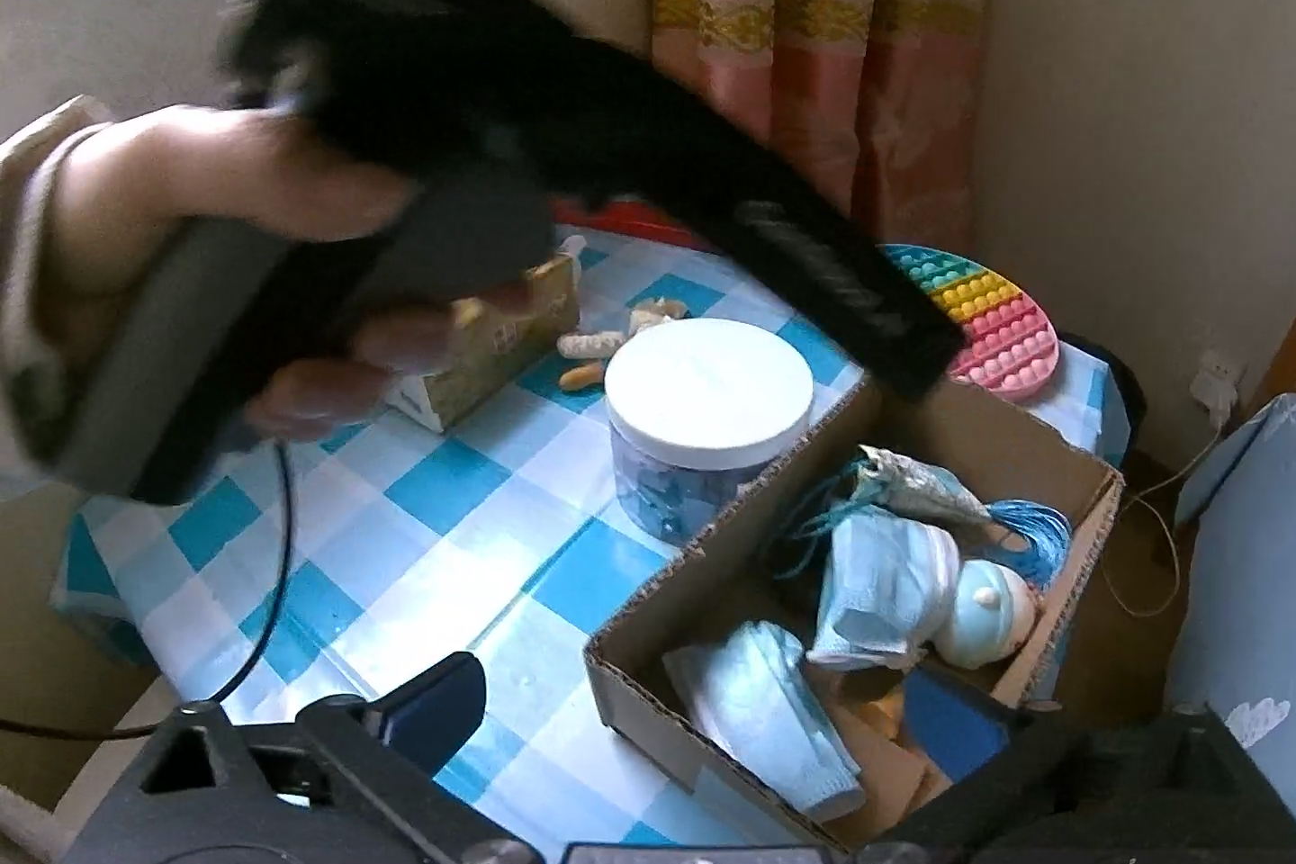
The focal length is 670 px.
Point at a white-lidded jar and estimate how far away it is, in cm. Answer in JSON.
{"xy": [706, 382], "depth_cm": 29.9}
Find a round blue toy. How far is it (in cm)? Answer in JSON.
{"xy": [985, 612], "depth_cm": 25.0}
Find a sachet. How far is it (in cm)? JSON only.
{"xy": [913, 490], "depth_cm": 29.4}
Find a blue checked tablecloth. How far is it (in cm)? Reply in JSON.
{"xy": [449, 486], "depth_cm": 34.3}
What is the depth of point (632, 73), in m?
0.078
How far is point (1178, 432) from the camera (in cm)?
101.3
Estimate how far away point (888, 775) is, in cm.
24.4
